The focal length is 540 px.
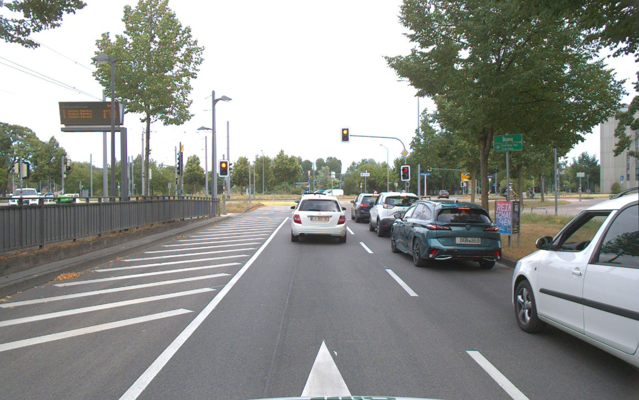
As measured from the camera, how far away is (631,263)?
4.35 m

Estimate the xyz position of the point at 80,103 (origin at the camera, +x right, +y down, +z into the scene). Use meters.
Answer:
(-6.82, -2.47, 14.98)

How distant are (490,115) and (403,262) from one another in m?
5.77

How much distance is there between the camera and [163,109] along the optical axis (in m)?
18.9

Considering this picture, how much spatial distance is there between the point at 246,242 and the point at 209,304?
9063 mm

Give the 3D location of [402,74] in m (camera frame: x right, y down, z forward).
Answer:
(2.62, -3.95, 18.16)

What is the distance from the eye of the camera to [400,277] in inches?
405

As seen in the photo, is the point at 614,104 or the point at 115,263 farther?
the point at 614,104

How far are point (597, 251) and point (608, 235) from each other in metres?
0.17

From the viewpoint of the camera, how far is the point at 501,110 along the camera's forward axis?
1639cm

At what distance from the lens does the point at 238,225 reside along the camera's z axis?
2396cm

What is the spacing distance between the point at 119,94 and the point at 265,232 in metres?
7.13

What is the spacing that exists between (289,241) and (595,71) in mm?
10773

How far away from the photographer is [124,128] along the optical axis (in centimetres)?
1522

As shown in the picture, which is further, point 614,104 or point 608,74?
point 608,74

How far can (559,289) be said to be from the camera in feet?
18.1

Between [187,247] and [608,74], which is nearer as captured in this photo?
[187,247]

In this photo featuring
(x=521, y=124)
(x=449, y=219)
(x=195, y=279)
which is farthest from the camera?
(x=521, y=124)

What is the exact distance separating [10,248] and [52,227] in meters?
1.57

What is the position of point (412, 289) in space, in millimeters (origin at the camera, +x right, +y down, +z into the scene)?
(1448, 1453, 8855)

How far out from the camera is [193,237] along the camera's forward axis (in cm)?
1764

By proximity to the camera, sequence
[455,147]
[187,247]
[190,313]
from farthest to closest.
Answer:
[455,147] → [187,247] → [190,313]

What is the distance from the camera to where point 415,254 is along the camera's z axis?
12.3m
